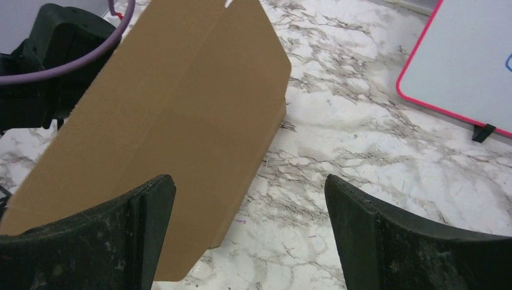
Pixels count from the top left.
Sliding the camera sideways to get the whiteboard seen at (456, 75) out of the shot quickest, which way should it move, left or right? left
Which way, left or right, should the robot turn its wrist to bring the whiteboard seen at (456, 75) to the middle of the picture? right
